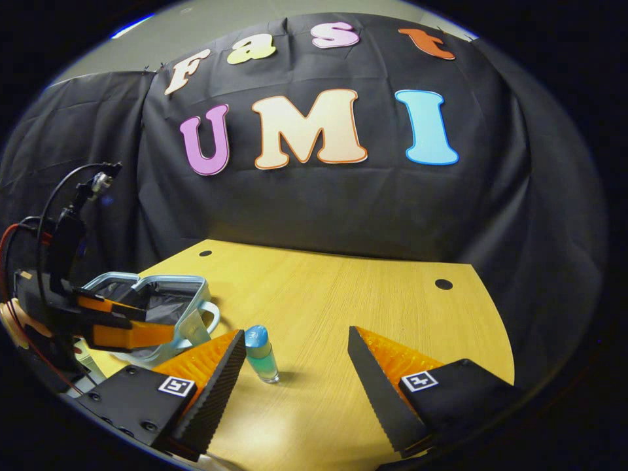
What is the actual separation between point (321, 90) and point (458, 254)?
2.594 feet

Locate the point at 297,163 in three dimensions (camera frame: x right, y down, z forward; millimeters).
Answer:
(-48, -265, 647)

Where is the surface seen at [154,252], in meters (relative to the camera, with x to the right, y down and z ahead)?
(-0.868, 0.095, 0.912)

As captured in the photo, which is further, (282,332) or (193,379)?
(282,332)

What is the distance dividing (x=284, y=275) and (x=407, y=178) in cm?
49.7

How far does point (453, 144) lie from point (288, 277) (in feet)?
2.305

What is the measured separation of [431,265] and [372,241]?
0.220m

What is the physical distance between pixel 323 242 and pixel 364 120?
482 mm

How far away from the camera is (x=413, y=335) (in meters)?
0.341

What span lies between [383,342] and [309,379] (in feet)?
0.781

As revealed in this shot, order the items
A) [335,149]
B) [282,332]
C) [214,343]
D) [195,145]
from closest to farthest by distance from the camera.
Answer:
[214,343]
[282,332]
[335,149]
[195,145]

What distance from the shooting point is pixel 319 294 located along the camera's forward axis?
503 mm

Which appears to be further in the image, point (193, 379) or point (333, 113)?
point (333, 113)

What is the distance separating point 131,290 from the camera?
384mm

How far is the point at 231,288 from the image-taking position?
0.528 m

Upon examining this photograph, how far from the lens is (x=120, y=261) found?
73.4 centimetres

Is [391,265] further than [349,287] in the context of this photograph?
Yes

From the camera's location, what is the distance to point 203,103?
63.9 cm

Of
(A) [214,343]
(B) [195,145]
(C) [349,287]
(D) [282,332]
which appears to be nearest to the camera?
(A) [214,343]

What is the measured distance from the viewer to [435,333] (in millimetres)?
332

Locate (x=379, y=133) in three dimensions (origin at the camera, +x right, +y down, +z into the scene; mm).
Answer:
(207, -358, 564)

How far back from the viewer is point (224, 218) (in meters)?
0.788

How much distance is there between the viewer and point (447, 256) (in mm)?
627
